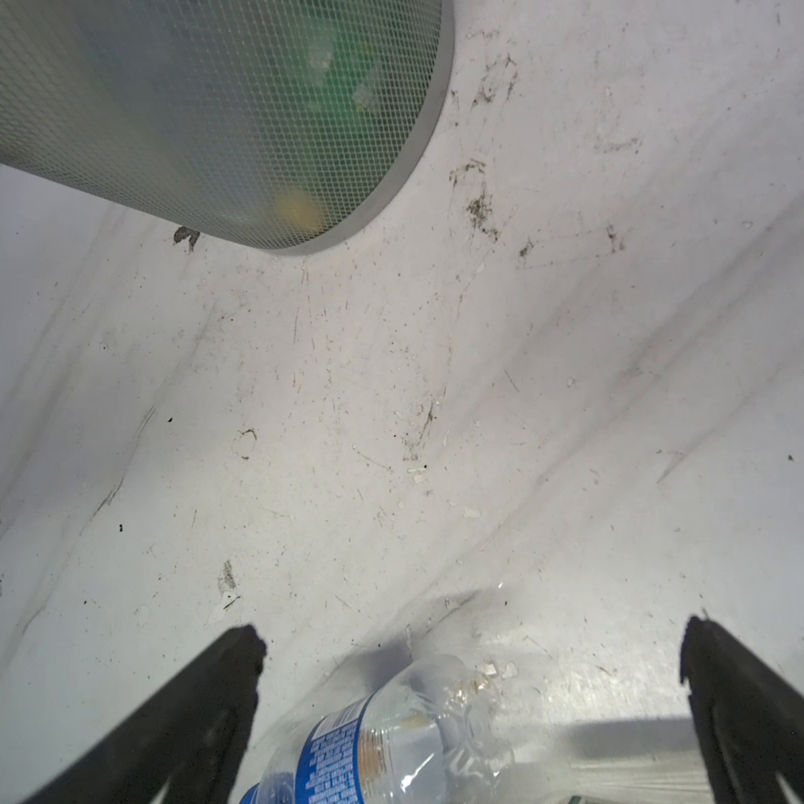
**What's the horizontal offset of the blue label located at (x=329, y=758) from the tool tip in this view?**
For the blue label located at (x=329, y=758): 0.063 metres to the left.

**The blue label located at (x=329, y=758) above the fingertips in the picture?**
No.

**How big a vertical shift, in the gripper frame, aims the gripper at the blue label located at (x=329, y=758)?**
0.140 metres down relative to the gripper axis.

